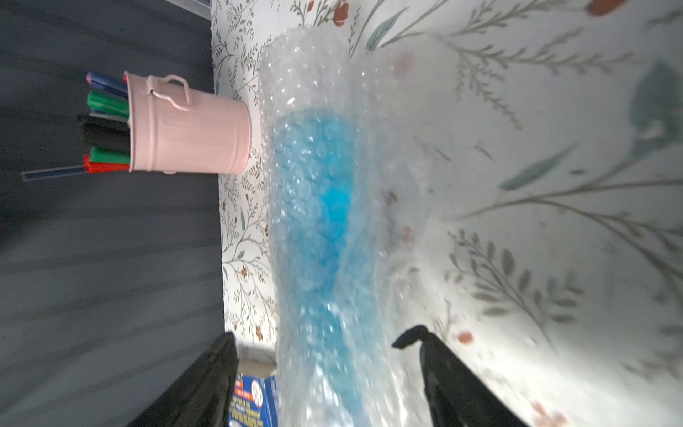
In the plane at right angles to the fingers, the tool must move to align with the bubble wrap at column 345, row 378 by 0.6 cm to the right and 3.2 cm down.
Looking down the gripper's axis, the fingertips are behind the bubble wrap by 0.7 cm.
